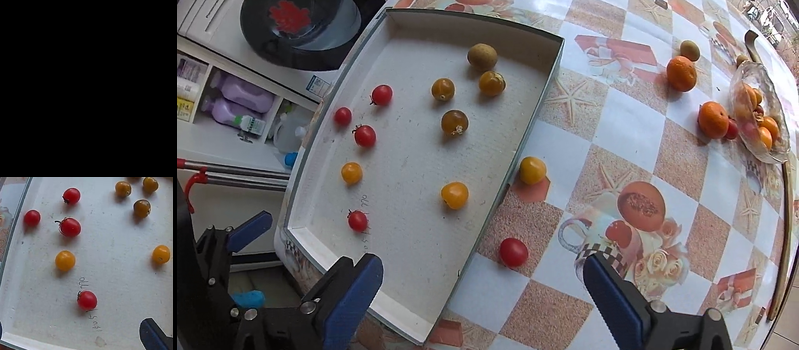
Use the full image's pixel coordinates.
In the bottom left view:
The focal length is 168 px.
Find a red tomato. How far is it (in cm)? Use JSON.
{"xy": [87, 300], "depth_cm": 16.8}
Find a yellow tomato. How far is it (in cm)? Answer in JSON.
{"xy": [161, 254], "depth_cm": 16.9}
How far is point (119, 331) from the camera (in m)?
0.173
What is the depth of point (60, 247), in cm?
19.9
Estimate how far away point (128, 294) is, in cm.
18.0
